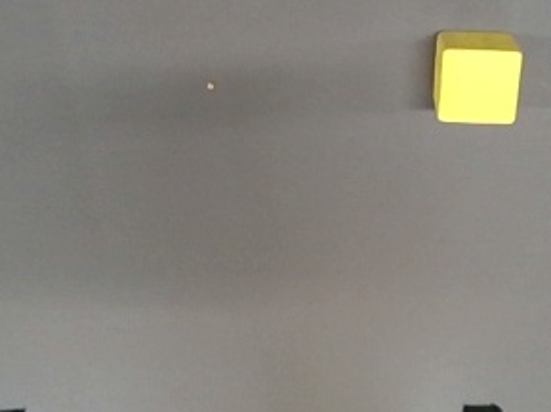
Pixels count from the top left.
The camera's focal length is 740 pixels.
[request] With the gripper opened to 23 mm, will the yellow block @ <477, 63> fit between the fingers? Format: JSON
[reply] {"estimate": false}
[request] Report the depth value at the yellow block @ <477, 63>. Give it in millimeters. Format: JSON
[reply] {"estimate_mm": 464}
